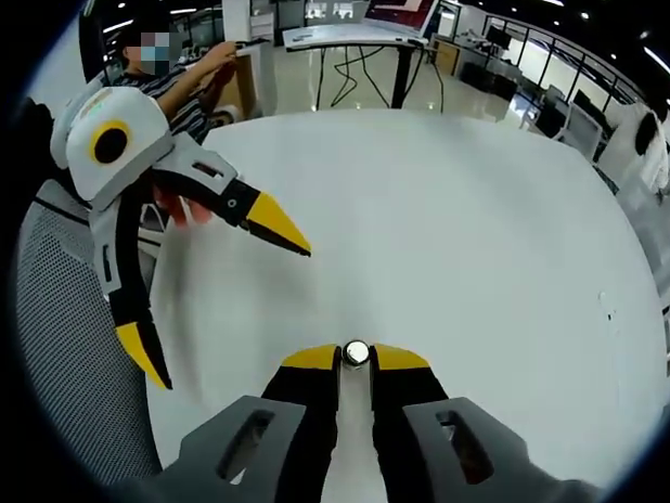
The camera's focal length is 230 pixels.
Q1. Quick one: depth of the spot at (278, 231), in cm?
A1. 13.4 centimetres

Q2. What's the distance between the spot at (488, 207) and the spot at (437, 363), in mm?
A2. 204 millimetres

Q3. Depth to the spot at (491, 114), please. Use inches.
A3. 90.0 inches

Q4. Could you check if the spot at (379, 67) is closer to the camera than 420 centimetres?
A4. Yes

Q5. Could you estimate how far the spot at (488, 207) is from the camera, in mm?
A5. 241 millimetres

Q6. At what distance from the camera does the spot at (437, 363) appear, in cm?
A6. 15.2 centimetres

